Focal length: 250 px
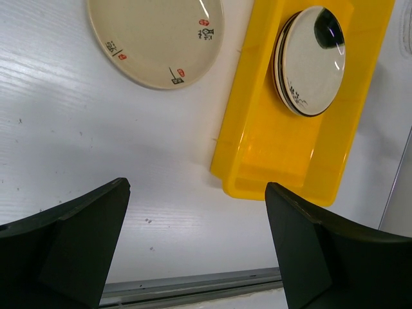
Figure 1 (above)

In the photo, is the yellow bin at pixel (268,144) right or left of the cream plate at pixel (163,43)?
right

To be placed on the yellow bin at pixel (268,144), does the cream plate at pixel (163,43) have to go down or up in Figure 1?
down

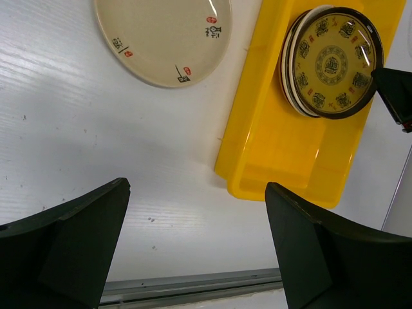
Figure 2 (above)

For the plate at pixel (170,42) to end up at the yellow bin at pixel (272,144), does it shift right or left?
right

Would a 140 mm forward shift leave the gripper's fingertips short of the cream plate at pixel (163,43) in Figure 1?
yes

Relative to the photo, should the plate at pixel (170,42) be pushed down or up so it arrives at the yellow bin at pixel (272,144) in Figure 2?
down

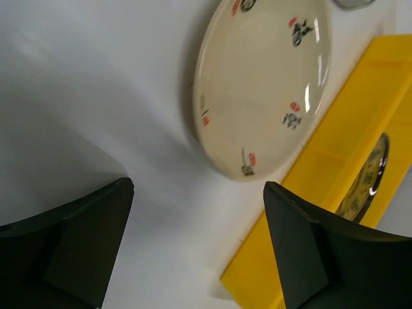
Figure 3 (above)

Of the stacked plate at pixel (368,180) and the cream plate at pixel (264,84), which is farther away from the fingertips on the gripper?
the stacked plate

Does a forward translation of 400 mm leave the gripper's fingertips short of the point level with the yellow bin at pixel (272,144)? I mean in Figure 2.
no

